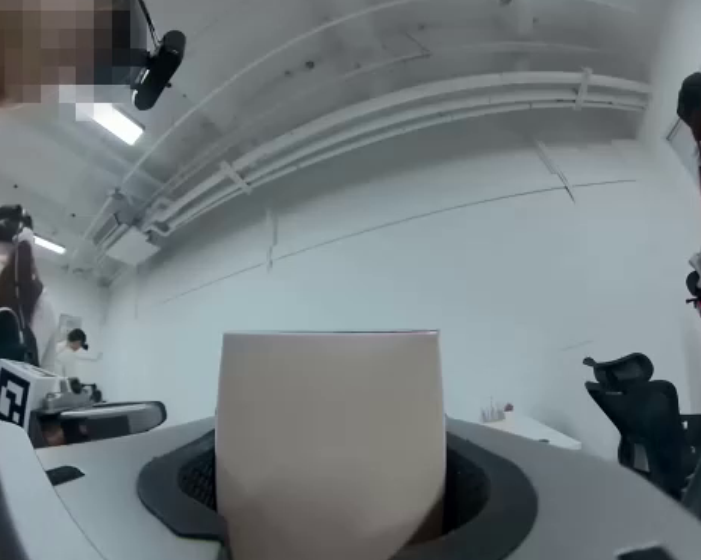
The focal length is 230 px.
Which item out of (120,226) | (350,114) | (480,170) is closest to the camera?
(350,114)

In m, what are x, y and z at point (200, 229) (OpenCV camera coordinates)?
(-1.804, -0.656, 2.423)

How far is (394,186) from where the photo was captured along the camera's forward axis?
1.78m

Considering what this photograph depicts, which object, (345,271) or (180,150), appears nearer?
(345,271)

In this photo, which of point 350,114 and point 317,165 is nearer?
point 350,114

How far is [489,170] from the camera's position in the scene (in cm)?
158.2

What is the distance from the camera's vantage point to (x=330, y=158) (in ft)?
6.84

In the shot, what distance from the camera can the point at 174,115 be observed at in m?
1.45

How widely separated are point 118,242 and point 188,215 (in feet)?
4.37

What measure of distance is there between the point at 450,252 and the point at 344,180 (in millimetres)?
1093

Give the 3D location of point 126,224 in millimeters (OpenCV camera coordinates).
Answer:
(-2588, -725, 1938)

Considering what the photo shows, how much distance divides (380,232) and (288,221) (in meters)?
0.87

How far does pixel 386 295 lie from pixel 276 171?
1.31 m

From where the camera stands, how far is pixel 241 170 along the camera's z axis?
167.3 cm

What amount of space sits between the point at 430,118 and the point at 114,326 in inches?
202.86

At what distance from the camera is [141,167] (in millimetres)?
1838

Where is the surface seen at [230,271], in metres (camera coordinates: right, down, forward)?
(-1.142, -0.096, 2.014)

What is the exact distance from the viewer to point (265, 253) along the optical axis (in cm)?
191.9

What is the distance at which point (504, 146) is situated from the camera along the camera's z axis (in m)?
1.60

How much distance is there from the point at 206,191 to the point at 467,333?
2.38m

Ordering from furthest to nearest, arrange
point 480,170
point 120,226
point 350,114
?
point 120,226
point 480,170
point 350,114

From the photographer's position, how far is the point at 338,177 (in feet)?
6.49
